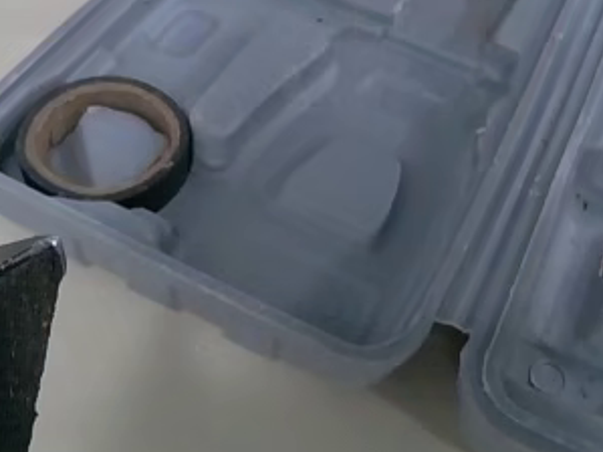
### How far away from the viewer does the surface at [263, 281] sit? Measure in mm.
Around 186 mm

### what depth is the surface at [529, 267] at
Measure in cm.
Around 18.2 cm

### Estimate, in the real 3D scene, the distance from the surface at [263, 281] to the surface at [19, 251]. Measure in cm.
Around 9.8 cm

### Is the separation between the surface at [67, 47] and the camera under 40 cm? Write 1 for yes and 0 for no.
1

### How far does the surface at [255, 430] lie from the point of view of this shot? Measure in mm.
Around 171 mm

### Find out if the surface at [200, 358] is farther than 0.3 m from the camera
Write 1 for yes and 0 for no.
0

